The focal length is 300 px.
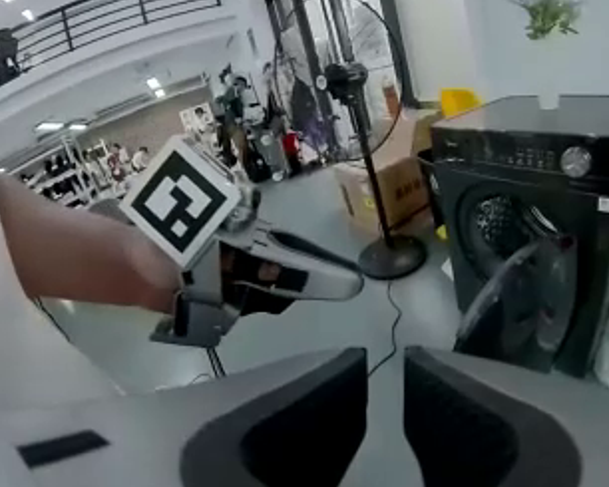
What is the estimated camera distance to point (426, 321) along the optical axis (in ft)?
4.100

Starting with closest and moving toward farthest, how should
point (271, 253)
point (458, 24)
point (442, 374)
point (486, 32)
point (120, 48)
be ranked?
point (442, 374), point (271, 253), point (486, 32), point (458, 24), point (120, 48)

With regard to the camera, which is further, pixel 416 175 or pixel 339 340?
pixel 416 175

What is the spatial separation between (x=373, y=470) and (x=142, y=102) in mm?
6154

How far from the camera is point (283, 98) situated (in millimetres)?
3546

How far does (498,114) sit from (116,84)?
6.044 meters

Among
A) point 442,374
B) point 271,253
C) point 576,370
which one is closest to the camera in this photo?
point 442,374

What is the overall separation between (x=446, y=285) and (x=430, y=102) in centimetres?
144.1

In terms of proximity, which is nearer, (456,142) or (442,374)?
(442,374)

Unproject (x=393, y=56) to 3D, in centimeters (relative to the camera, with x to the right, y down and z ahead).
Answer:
(65.2, -150.2, 205.7)

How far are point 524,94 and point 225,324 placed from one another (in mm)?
1494

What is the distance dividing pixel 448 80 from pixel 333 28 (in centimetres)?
156.9

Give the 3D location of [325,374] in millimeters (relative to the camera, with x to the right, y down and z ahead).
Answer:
(5, 41, 91)

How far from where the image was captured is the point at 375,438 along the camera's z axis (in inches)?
35.14

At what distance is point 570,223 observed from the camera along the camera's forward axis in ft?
1.717

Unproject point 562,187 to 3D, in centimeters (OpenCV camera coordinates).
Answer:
(56.5, -11.3, 50.3)

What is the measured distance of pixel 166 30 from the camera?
13.279ft

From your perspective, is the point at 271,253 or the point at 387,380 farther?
the point at 387,380

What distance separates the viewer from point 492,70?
1116 millimetres

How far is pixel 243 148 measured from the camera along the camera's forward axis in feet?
13.689

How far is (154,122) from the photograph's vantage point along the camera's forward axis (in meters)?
5.242

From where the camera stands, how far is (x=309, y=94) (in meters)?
3.321

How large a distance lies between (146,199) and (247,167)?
4.144 meters
